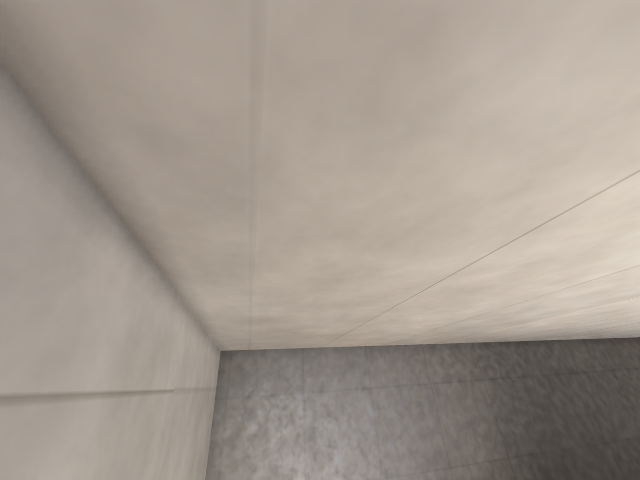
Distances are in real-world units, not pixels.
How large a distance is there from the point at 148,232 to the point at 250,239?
113mm

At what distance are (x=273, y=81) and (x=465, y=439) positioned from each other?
176.9 cm

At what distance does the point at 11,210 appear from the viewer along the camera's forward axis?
151 mm

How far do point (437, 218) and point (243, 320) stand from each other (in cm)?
58.9

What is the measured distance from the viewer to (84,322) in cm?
22.4

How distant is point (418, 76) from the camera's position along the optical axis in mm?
158

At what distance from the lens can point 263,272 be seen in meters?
0.417

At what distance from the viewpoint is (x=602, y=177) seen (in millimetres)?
254

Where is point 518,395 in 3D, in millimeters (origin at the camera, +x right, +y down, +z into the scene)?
(1146, 898, 1481)

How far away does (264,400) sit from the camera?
1.182 meters

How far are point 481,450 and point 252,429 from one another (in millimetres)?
1147

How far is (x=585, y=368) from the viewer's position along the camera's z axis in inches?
66.06

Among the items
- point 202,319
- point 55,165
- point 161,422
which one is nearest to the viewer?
point 55,165

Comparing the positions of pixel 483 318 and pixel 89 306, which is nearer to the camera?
pixel 89 306

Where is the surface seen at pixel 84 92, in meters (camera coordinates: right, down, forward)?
(-0.143, -0.089, 0.155)

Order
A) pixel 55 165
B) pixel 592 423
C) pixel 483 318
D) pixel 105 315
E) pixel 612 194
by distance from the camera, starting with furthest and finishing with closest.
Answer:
pixel 592 423, pixel 483 318, pixel 612 194, pixel 105 315, pixel 55 165

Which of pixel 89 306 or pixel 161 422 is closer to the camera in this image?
pixel 89 306

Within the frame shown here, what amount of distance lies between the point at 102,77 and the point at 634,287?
1.048m

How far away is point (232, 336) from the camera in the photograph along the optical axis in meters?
0.916

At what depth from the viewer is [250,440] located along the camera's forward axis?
1.101 m

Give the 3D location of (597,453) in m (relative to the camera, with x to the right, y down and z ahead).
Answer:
(1.542, 1.186, 1.425)

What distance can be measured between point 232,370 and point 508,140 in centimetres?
134.5

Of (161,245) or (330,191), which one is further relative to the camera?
(161,245)
